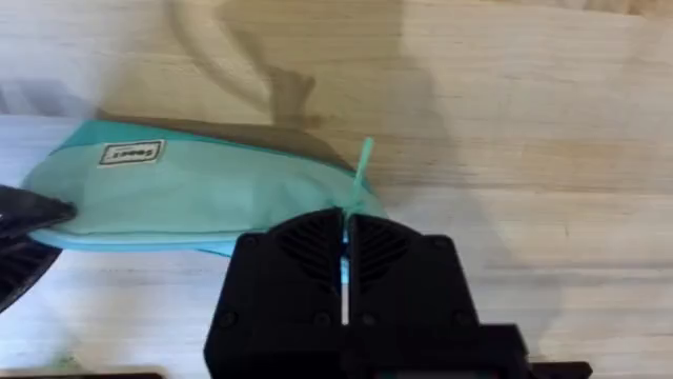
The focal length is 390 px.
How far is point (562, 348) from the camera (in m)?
0.449
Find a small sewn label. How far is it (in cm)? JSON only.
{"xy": [131, 153], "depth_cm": 23.2}
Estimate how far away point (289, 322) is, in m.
0.127
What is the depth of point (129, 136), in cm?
24.3
